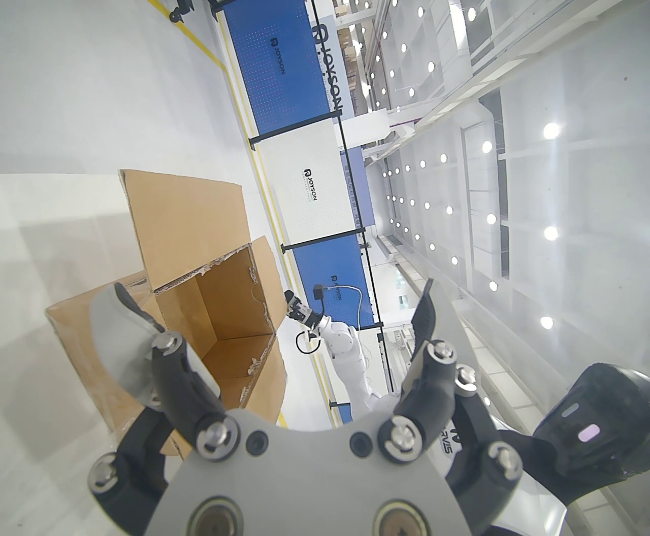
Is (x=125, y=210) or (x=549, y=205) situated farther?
(x=549, y=205)

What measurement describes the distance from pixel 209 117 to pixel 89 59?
3.909 feet

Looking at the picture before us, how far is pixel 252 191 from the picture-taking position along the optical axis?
279.6cm

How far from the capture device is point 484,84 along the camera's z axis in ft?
13.732

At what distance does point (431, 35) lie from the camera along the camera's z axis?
5.062 metres

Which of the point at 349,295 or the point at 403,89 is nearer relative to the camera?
the point at 349,295

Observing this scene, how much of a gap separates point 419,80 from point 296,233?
578.0cm

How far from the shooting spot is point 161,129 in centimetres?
144.3

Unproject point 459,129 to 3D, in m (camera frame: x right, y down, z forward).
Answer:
(3.466, -3.330, 5.443)

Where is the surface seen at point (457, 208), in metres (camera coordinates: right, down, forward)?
(3.693, -1.609, 5.989)

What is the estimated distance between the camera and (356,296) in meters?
3.359

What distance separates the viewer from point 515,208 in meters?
4.545

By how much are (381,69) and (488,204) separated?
4.954 meters

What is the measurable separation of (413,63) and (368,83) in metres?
1.322

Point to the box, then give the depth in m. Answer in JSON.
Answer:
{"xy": [224, 304], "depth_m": 0.571}

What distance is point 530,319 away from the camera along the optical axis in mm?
4646

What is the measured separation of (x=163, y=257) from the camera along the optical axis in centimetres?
25.9

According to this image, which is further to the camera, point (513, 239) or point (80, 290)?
point (513, 239)
